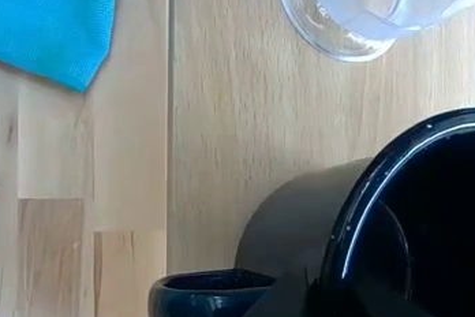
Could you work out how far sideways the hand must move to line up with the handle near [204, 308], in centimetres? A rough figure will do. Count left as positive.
+3
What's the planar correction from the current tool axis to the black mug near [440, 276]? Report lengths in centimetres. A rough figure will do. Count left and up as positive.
[-5, -3]
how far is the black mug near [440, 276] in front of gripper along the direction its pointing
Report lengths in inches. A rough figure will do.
2
